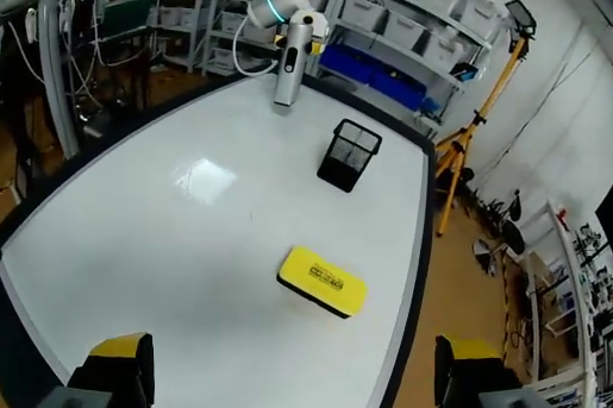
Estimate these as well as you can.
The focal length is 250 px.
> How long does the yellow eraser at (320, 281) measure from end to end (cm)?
11.0 cm.
